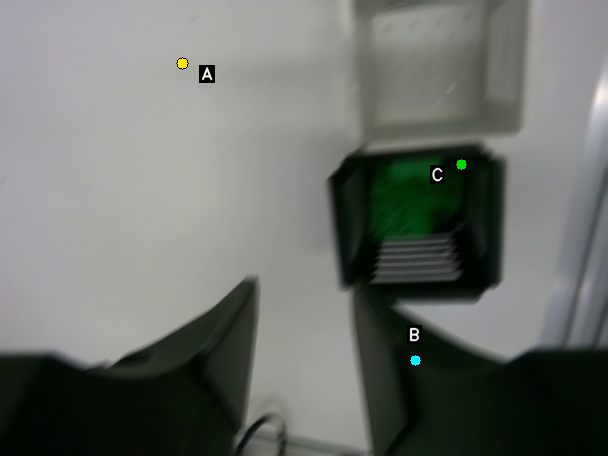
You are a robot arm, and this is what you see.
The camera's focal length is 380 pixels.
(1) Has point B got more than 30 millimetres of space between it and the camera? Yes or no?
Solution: yes
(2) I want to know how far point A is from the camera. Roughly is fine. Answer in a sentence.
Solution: The distance from the camera to point A is 305 millimetres.
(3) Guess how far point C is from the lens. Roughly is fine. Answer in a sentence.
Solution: The distance between the lens and point C is 266 millimetres.
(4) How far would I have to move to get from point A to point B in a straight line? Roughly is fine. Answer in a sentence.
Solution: distance from point A to point B is roughly 313 millimetres
